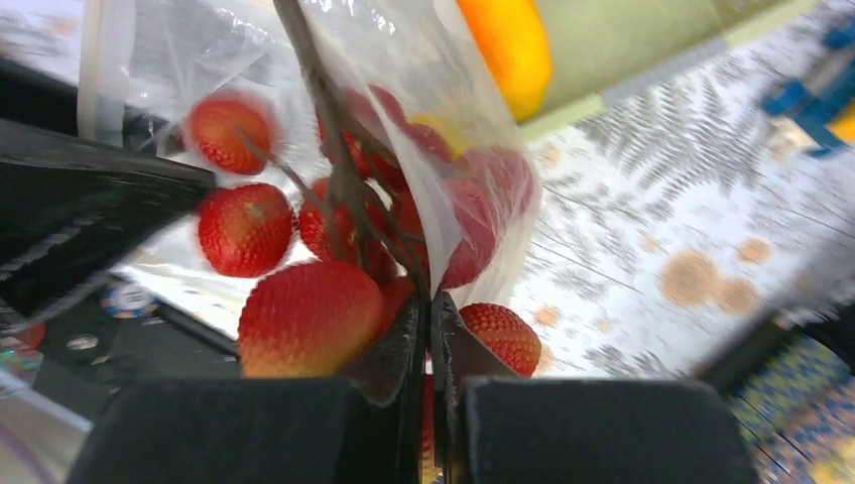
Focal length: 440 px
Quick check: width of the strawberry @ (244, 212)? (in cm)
3.4 cm
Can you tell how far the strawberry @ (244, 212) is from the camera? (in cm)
15.9 cm
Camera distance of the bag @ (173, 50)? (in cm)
35.1 cm
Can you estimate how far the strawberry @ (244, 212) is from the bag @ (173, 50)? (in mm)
279 mm
